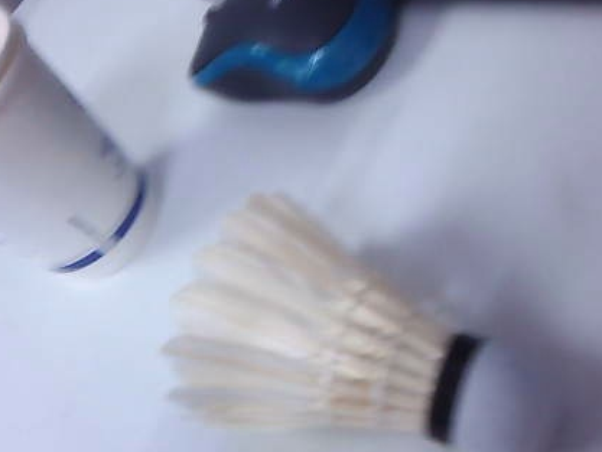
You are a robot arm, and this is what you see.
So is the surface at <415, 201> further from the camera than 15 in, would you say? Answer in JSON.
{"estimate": false}
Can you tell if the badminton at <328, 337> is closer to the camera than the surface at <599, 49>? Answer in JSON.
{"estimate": true}
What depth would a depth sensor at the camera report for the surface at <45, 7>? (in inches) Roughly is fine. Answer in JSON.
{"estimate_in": 18}
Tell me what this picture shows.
A blurry close view of a shuttlecock, a white cup and a partly visible dark and blue object on a pale surface.
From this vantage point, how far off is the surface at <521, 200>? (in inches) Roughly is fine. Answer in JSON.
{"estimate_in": 8}
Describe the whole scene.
A feathered shuttlecock with a dark band lies on its side on a pale surface. A white cup with a blue stripe is at the left, and part of a dark object with a bright blue curved band is at the top. The image is blurry, and soft shadows fall across the surface.
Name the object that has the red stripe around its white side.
The stripe is blue rather than red, and it's on the white cup.
